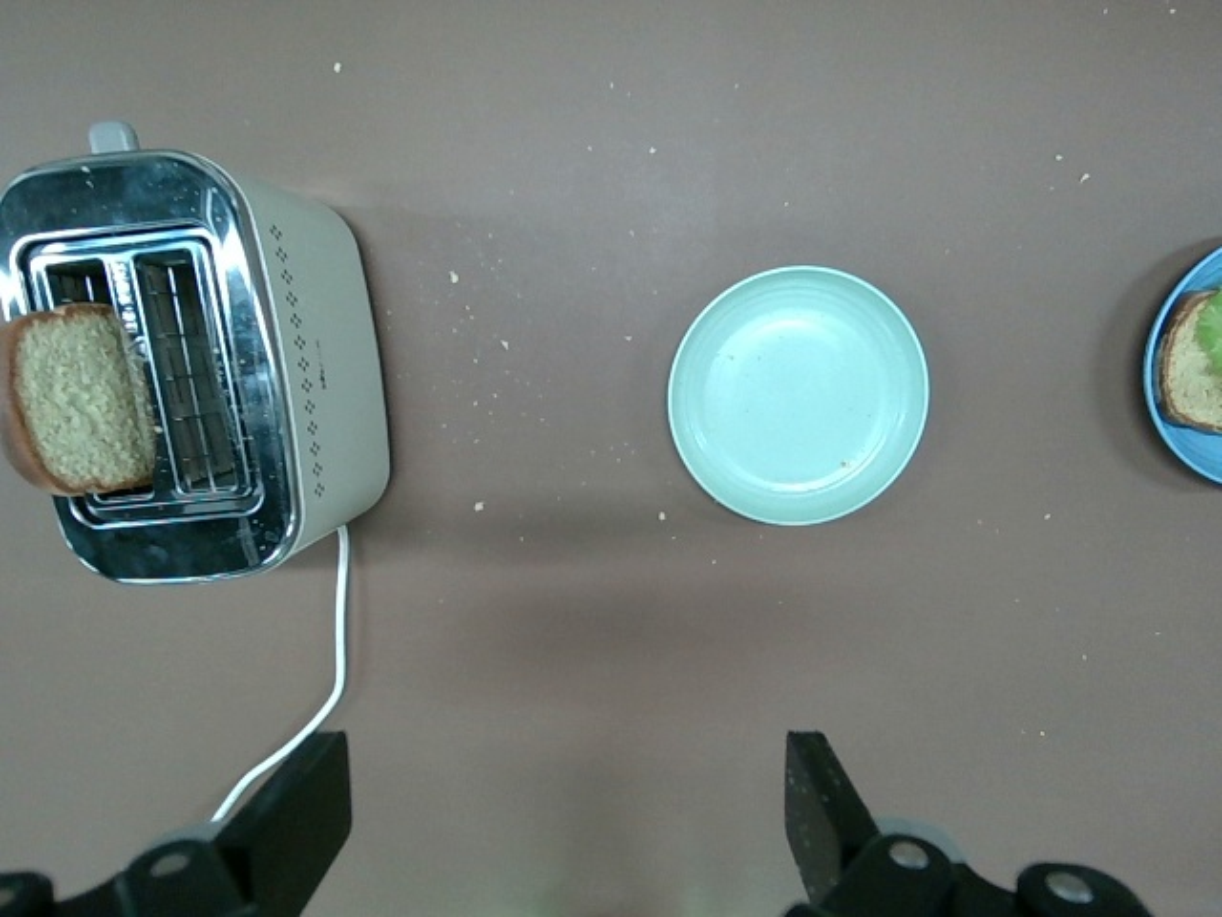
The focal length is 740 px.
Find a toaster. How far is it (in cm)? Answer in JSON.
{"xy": [316, 365], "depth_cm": 46.6}
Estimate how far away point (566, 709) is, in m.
0.643
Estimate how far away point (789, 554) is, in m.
0.610
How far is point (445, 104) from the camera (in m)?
0.560
